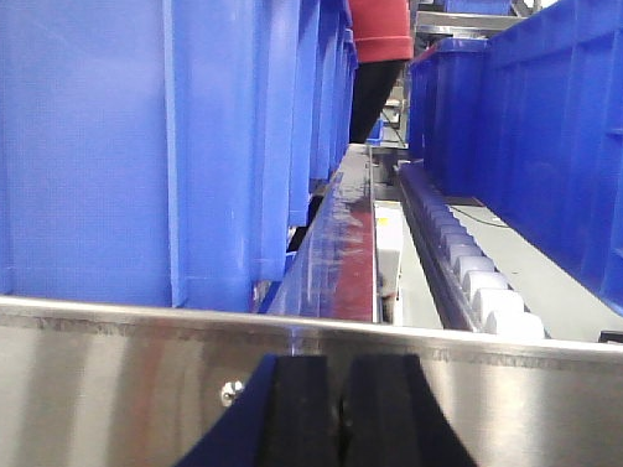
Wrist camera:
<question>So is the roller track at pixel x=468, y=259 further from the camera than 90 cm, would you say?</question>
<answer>No.</answer>
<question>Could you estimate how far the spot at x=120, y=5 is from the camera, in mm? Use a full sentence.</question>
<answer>The spot at x=120, y=5 has a depth from the camera of 204 mm.</answer>
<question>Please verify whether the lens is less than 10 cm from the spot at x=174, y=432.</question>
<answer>No.</answer>
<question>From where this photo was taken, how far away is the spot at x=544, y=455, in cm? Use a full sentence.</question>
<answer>Seen from the camera, the spot at x=544, y=455 lies at a depth of 20.2 cm.</answer>
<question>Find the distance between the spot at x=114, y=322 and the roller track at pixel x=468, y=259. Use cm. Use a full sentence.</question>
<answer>The actual distance between the spot at x=114, y=322 and the roller track at pixel x=468, y=259 is close to 30.2 cm.</answer>
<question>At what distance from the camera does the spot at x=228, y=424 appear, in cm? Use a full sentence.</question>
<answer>Along the camera's viewing axis, the spot at x=228, y=424 is 8.7 cm out.</answer>
